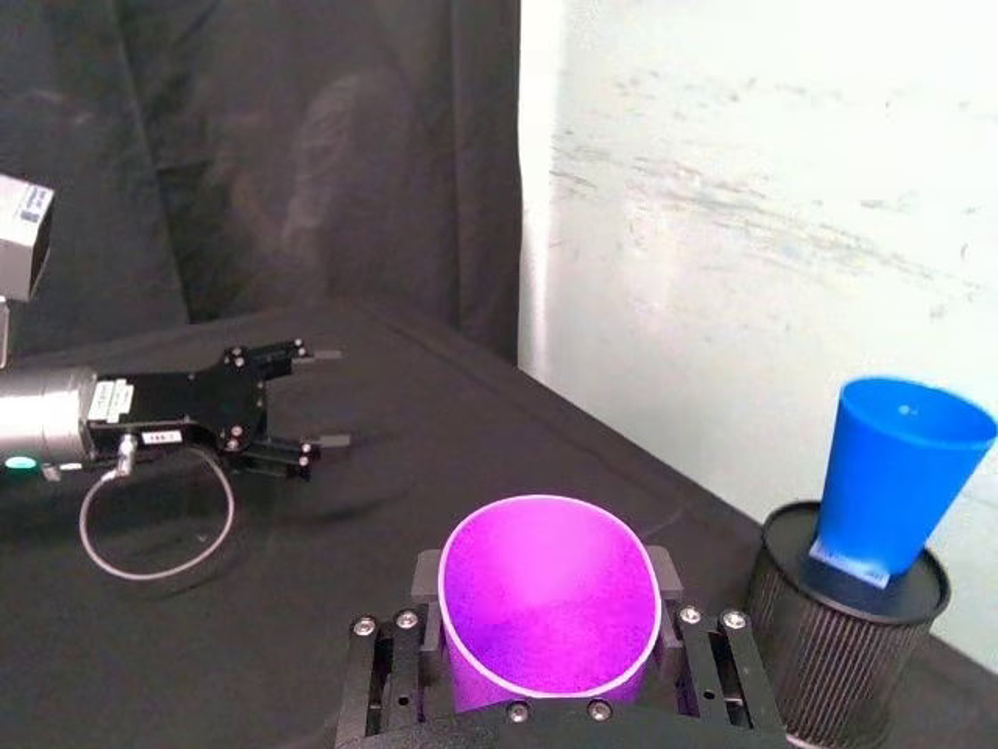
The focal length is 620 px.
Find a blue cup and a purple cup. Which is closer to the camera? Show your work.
Blue cup: at (909, 440), depth ~ 25.5 cm
Purple cup: at (549, 589), depth ~ 17.0 cm
Compare the depths: 17.0 < 25.5
Closer: purple cup
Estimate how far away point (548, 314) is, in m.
1.100
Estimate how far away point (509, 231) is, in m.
0.988
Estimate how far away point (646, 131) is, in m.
0.809
